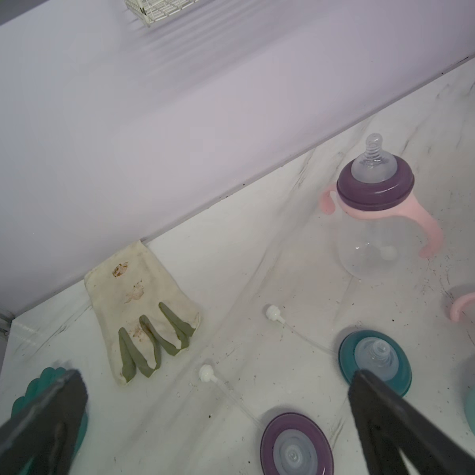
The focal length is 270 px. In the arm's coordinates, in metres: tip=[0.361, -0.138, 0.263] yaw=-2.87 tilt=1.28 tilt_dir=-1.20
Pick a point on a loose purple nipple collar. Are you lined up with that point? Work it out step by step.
Loose purple nipple collar: at (296, 448)
Going straight down, the gripper lands at: (302, 472)
Gap right in the image ≈ 0.001 m
Gap up in the image ≈ 0.014 m
Image right, in the arm's axes = (cos(yaw), sin(yaw)) = (cos(-2.87), sin(-2.87)) = (-0.963, -0.268)
Image up, in the arm's axes = (-sin(yaw), cos(yaw)) = (0.268, -0.963)
Move = gap right × image right + gap up × image up = 0.001 × (-0.963, -0.268) + 0.014 × (0.268, -0.963) = (0.003, -0.014) m
Target = tip + move = (0.361, -0.138) + (0.003, -0.014) = (0.364, -0.152) m
Distance to move = √(0.003² + (-0.014)²) = 0.014 m
Lined up (within 0.02 m)? 0.014 < 0.02, so yes
